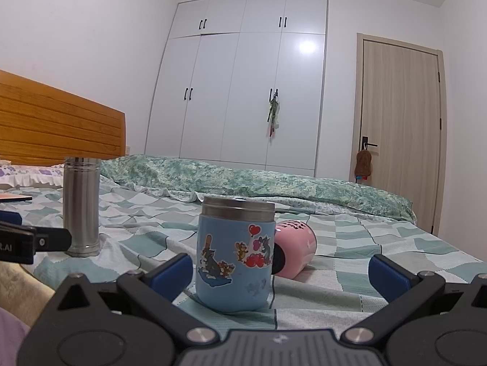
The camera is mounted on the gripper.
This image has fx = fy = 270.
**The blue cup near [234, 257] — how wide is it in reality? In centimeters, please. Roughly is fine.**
8 centimeters

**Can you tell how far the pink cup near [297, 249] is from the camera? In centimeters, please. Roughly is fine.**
35 centimeters

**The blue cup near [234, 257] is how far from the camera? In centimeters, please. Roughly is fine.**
24 centimeters

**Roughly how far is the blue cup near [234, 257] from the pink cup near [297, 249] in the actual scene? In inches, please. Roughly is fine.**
5 inches

